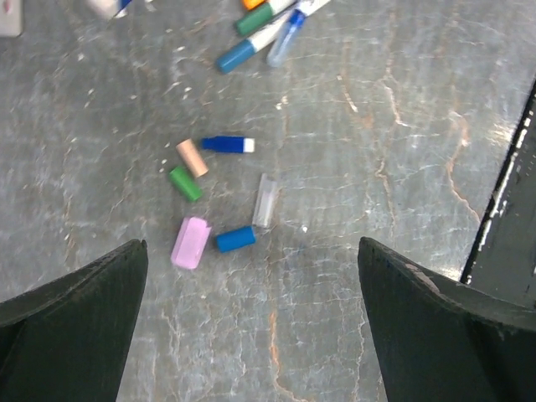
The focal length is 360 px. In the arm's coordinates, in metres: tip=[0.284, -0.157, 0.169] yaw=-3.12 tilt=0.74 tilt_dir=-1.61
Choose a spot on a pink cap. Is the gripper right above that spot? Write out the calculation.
Pink cap: pixel (194, 230)
Spot straight below the gripper: (243, 198)
Gap right in the picture ~ -0.040 m
Gap up in the picture ~ -0.024 m
Picture right, in the arm's axes = (cos(yaw), sin(yaw)) = (cos(-3.12), sin(-3.12)) = (-1.000, -0.022)
Picture up, in the arm's axes = (-sin(yaw), cos(yaw)) = (0.022, -1.000)
Move = gap right * picture right + gap up * picture up = -0.040 * (-1.000, -0.022) + (-0.024) * (0.022, -1.000) = (0.039, 0.025) m
Target = tip + move = (0.284, -0.157) + (0.039, 0.025) = (0.323, -0.132) m
Distance to move = sqrt(0.039**2 + 0.025**2) = 0.046 m
Lined up (within 0.02 m)? 0.046 >= 0.02, so no
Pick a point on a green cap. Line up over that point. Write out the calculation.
Green cap: pixel (180, 177)
Spot straight below the gripper: (243, 198)
Gap right in the picture ~ -0.050 m
Gap up in the picture ~ 0.018 m
Picture right, in the arm's axes = (cos(yaw), sin(yaw)) = (cos(-3.12), sin(-3.12)) = (-1.000, -0.022)
Picture up, in the arm's axes = (-sin(yaw), cos(yaw)) = (0.022, -1.000)
Move = gap right * picture right + gap up * picture up = -0.050 * (-1.000, -0.022) + 0.018 * (0.022, -1.000) = (0.050, -0.017) m
Target = tip + move = (0.284, -0.157) + (0.050, -0.017) = (0.334, -0.174) m
Distance to move = sqrt(0.050**2 + (-0.017)**2) = 0.053 m
Lined up already (within 0.02 m)? 0.053 >= 0.02, so no
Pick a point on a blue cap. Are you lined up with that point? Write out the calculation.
Blue cap: pixel (241, 52)
Spot straight below the gripper: (243, 198)
Gap right in the picture ~ 0.000 m
Gap up in the picture ~ 0.114 m
Picture right, in the arm's axes = (cos(yaw), sin(yaw)) = (cos(-3.12), sin(-3.12)) = (-1.000, -0.022)
Picture up, in the arm's axes = (-sin(yaw), cos(yaw)) = (0.022, -1.000)
Move = gap right * picture right + gap up * picture up = 0.000 * (-1.000, -0.022) + 0.114 * (0.022, -1.000) = (0.003, -0.114) m
Target = tip + move = (0.284, -0.157) + (0.003, -0.114) = (0.287, -0.271) m
Distance to move = sqrt(0.003**2 + (-0.114)**2) = 0.114 m
Lined up (within 0.02 m)? 0.114 >= 0.02, so no
